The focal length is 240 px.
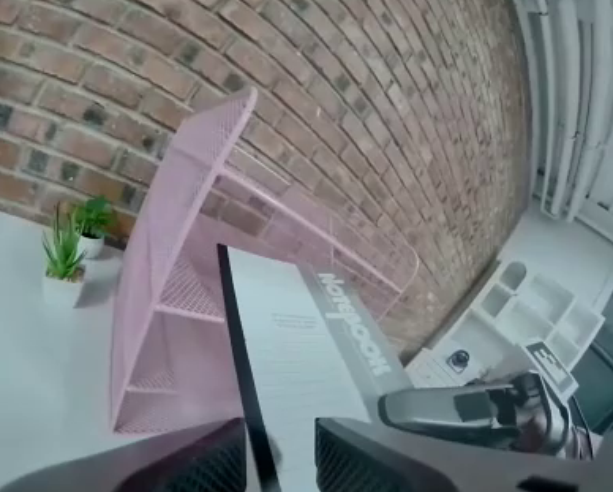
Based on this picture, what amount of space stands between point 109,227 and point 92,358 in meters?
0.31

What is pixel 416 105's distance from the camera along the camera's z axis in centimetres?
70.2

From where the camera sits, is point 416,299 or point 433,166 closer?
point 433,166

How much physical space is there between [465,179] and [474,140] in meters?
0.19

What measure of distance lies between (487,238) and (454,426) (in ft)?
6.62

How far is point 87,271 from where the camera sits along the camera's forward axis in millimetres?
290

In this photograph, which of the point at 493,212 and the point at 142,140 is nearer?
the point at 142,140

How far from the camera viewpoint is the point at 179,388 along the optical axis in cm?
14.5

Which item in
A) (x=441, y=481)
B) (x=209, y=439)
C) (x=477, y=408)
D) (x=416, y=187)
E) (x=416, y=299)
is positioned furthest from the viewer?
(x=416, y=299)

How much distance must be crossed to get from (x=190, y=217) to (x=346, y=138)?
0.61 metres

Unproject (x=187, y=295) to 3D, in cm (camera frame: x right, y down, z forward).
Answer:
(-7.3, 2.8, 13.2)

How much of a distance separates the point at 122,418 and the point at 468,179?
1421 mm

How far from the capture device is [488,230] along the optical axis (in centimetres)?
159.2

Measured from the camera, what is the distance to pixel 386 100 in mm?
638

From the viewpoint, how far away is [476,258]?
1.72 meters

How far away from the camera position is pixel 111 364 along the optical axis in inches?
7.28

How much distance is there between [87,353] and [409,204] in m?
1.00

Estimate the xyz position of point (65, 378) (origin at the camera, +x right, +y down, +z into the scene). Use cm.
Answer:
(-23.5, 11.6, 13.8)

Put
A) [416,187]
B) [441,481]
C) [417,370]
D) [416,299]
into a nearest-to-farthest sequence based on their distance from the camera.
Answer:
[441,481] < [416,187] < [416,299] < [417,370]

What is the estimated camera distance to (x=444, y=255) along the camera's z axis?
1.32 m

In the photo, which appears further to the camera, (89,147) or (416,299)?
(416,299)

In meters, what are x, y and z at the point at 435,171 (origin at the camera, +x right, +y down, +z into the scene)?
(0.498, -0.303, 0.903)

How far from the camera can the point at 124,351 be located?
13.9 centimetres
